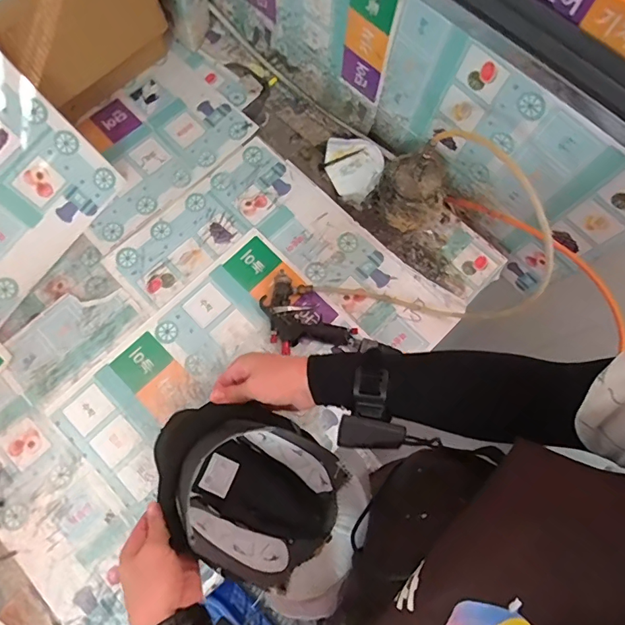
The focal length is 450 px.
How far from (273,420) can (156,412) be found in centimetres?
29.1

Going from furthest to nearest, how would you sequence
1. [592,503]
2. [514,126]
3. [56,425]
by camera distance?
[56,425] → [514,126] → [592,503]

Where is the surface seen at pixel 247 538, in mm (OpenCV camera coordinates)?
(-76, 263, 529)

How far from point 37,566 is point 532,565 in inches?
28.85

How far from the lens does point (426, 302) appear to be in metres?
0.821

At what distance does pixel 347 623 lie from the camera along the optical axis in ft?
1.523

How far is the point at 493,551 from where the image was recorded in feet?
0.991

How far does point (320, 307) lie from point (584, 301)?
42.3 centimetres

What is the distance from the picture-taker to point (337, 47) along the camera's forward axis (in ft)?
2.654

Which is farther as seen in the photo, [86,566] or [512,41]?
[86,566]

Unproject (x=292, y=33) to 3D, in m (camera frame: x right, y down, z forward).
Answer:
(-0.039, -0.535, 0.871)

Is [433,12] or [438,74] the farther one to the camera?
[438,74]

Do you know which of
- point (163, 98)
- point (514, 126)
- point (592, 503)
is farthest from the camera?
point (163, 98)

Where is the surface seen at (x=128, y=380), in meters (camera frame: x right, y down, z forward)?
(-0.312, 0.116, 0.770)

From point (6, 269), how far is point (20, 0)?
0.420 metres

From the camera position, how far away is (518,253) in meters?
0.862

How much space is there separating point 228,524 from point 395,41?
2.393 feet

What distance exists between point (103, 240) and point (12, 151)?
195mm

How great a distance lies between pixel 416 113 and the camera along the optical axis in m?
0.786

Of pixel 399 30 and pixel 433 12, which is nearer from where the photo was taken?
pixel 433 12

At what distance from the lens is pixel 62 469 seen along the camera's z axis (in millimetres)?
737

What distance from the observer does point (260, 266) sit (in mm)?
836

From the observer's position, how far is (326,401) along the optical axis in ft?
1.709
